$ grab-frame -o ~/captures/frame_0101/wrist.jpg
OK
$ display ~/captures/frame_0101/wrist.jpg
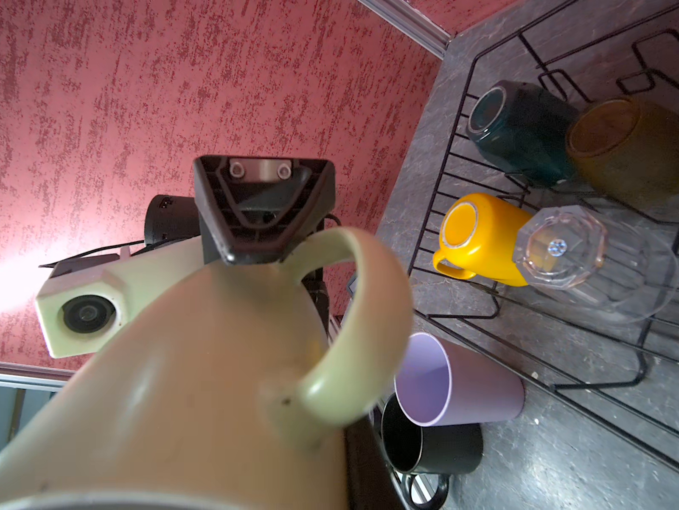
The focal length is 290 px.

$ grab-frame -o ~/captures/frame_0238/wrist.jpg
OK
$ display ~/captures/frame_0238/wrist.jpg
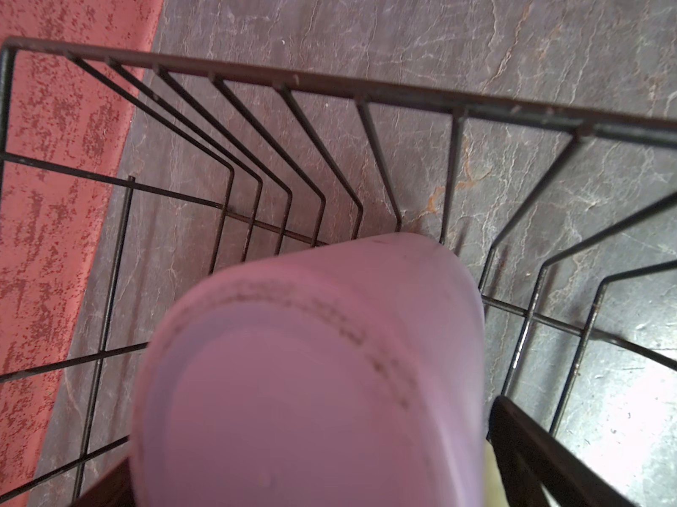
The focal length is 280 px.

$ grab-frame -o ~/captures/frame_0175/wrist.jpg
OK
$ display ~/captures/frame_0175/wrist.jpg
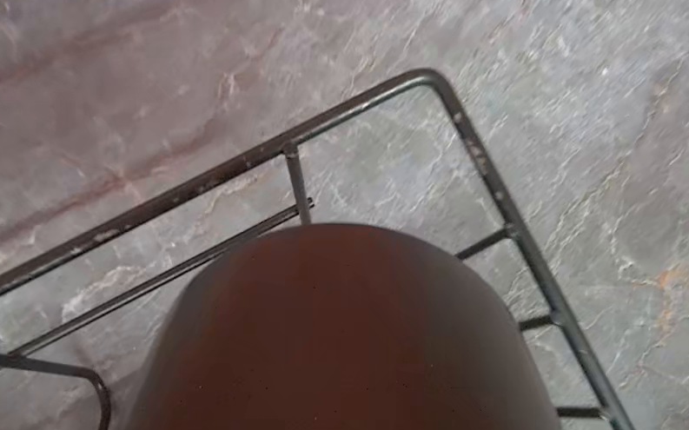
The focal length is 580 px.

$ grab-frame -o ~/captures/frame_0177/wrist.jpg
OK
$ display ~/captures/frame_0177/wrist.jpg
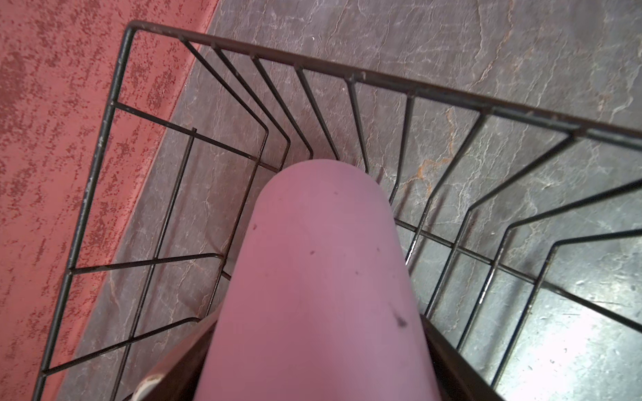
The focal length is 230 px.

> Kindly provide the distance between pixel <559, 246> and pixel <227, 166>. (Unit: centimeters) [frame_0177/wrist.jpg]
Around 29.8 cm.
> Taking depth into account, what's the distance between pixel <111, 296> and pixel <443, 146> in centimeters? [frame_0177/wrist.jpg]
Around 45.5 cm.
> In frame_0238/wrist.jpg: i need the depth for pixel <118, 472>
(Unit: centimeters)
Around 6.7 cm.
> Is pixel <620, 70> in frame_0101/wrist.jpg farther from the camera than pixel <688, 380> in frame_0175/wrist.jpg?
Yep.
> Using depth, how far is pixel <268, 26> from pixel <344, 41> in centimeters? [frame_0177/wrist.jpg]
Around 9.3 cm.
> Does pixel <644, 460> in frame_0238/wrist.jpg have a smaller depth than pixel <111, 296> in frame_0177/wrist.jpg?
Yep.
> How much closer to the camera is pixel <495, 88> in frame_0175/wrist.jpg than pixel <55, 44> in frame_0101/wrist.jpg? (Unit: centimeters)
19.8 cm.
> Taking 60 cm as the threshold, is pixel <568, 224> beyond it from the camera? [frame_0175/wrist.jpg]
Nope.
